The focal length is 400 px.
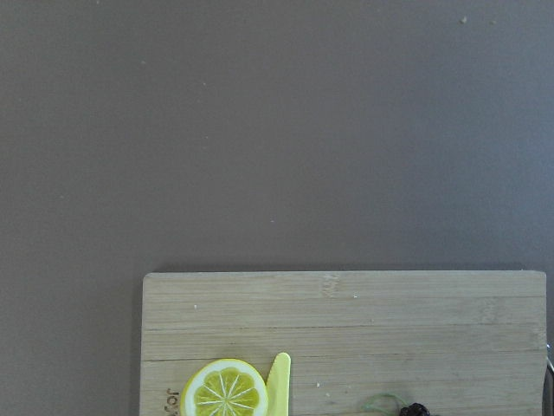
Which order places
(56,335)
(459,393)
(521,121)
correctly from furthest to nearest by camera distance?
(521,121) → (459,393) → (56,335)

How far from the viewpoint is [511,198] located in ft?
1.159

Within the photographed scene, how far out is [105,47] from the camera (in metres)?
0.320

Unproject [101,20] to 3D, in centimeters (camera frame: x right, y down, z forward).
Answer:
(-14.0, -15.2, 32.1)

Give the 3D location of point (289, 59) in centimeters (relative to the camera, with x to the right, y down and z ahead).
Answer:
(1.0, -12.6, 33.6)

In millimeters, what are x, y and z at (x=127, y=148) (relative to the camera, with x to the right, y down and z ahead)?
(-119, -49, 320)

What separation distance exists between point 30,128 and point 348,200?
0.848 feet

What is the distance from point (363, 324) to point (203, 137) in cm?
19.8

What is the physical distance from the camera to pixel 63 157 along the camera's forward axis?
314mm

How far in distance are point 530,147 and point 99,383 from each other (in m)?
0.412

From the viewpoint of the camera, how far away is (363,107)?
341 mm

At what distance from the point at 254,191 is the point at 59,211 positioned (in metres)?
0.152

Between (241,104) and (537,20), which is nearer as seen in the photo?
(241,104)

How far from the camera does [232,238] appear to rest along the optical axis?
1.069 feet

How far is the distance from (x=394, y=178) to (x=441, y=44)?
0.126 metres

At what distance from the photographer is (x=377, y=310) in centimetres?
32.4

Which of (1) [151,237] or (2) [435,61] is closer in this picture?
(1) [151,237]

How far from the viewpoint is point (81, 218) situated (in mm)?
314

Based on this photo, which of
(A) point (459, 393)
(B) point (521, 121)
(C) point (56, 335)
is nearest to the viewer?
(C) point (56, 335)

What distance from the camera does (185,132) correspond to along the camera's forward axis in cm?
32.5

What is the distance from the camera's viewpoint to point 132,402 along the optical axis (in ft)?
1.028

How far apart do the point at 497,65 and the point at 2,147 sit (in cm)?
41.8

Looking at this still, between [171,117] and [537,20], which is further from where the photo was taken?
[537,20]
